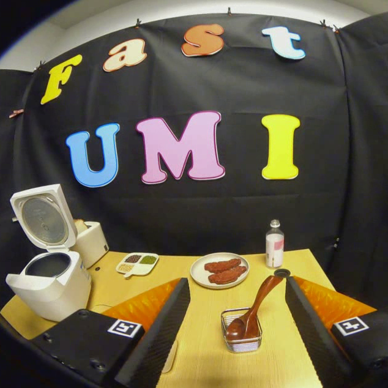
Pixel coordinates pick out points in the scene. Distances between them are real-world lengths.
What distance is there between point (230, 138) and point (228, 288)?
60.8 cm

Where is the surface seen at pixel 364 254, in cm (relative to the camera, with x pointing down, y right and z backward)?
(30.4, 69.8, -55.7)

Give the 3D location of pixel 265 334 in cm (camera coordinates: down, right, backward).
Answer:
(36.9, 13.8, -31.7)

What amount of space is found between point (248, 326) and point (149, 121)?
83.8 cm

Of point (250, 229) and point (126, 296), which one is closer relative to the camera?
point (126, 296)

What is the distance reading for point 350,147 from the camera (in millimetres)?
626

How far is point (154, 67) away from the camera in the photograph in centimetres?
69.5

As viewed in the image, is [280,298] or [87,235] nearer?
[280,298]

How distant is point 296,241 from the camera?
784 mm

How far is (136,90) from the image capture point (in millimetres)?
734

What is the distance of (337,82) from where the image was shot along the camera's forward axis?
1.864 feet

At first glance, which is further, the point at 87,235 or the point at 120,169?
the point at 120,169

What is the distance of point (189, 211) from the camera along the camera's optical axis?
0.827 m

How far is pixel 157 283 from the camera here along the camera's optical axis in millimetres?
598

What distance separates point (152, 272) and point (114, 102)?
32.44 inches

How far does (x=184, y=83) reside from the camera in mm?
698

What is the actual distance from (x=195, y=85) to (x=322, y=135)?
0.586 metres
